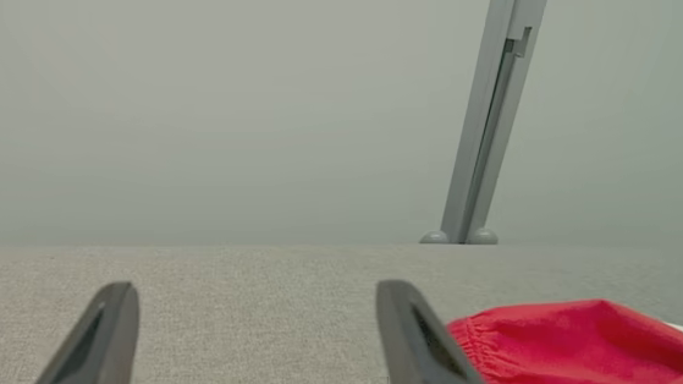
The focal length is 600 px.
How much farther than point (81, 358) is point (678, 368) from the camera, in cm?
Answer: 25.8cm
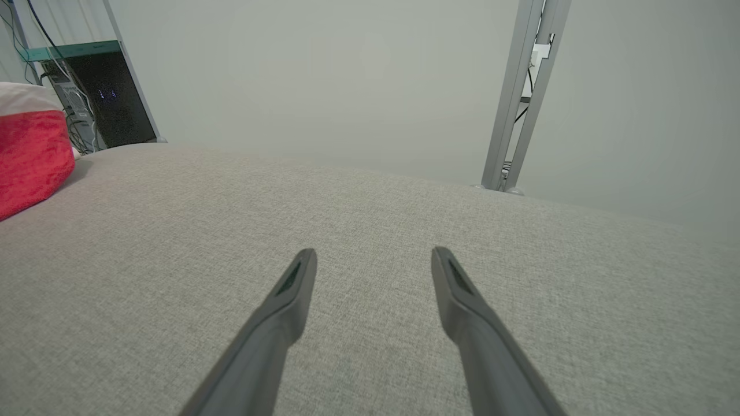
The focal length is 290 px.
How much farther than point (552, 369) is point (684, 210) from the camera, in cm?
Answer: 33.5cm
